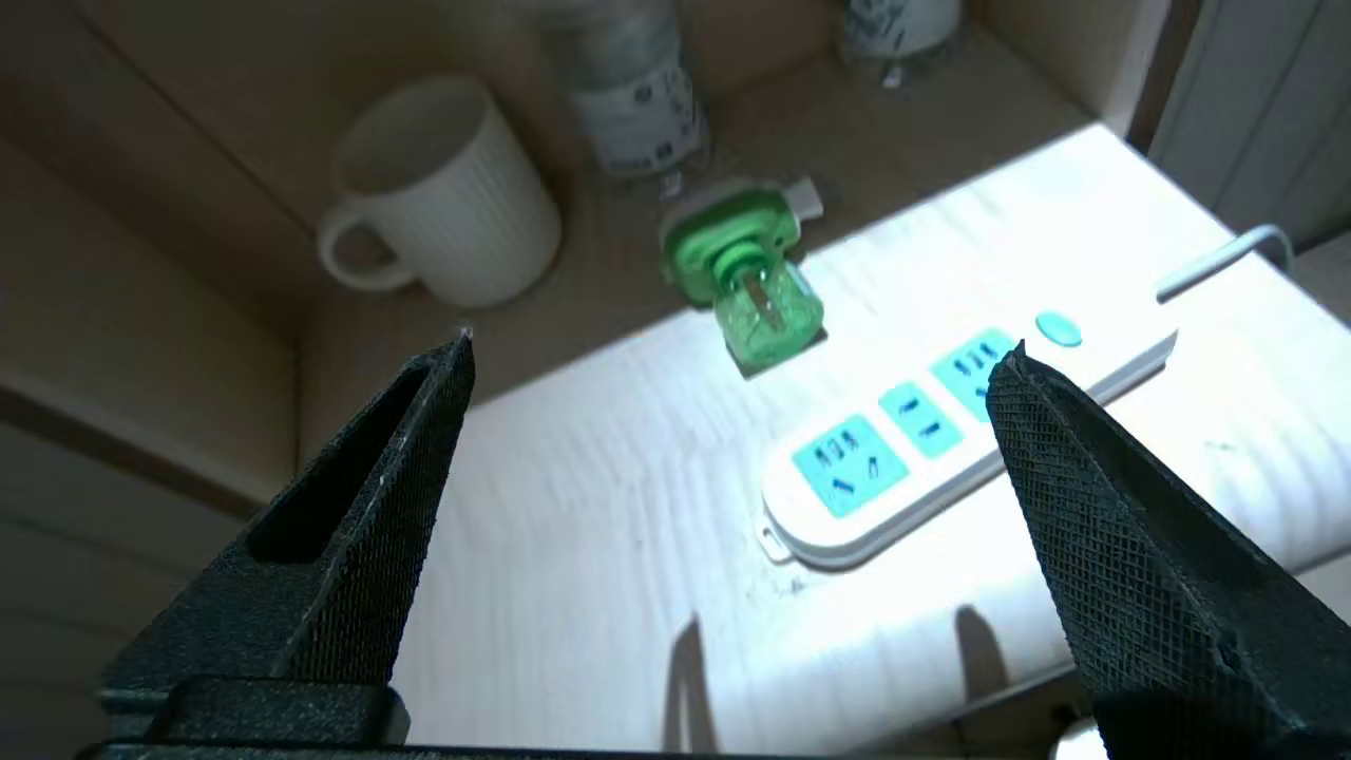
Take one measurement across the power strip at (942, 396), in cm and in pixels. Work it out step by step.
Actual size ~ 5.5 cm
Edges: (915, 354), (993, 474)
Apparent size = sqrt((993 - 915)**2 + (474 - 354)**2) = 143 px
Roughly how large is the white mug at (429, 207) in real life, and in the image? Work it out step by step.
Actual size ~ 12.2 cm
Edges: (327, 268), (523, 153)
Apparent size = sqrt((523 - 327)**2 + (268 - 153)**2) = 227 px
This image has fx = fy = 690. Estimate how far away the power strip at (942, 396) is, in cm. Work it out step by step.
Distance = focal length * actual size / apparent size = 690 * 5.5 / 143 = 26.5 cm
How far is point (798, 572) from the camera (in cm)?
27.6
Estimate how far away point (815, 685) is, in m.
0.256
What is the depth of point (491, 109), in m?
0.345
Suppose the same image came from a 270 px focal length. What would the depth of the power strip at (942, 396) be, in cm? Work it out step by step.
Distance = focal length * actual size / apparent size = 270 * 5.5 / 143 = 10.4 cm
